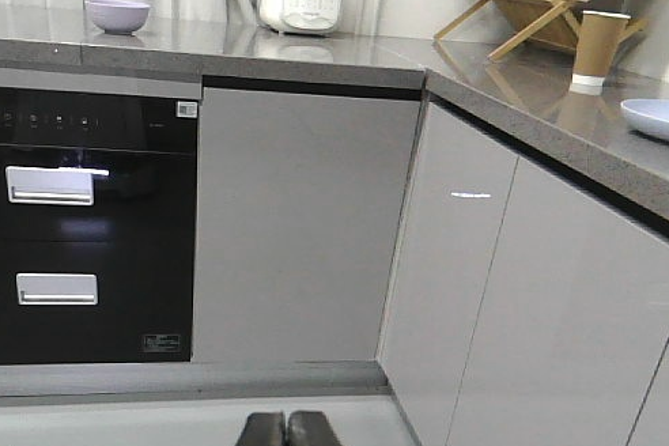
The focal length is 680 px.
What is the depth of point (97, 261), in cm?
149.6
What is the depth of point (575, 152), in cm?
90.4
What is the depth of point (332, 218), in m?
1.530
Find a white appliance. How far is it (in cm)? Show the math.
Pixel: (287, 8)
Endpoints: (259, 10), (339, 10)
Size in the image = 339 − 259 = 80 px
True size ≈ 21.8 cm
Depth = focal length × true size / size in the image = 680 × 21.8 / 80 = 185.3 cm
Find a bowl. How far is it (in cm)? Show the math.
Pixel: (116, 15)
Endpoints: (87, 13), (145, 20)
Size in the image = √((145 − 87)² + (20 − 13)²) = 58 px
True size ≈ 11.7 cm
Depth = focal length × true size / size in the image = 680 × 11.7 / 58 = 137.2 cm
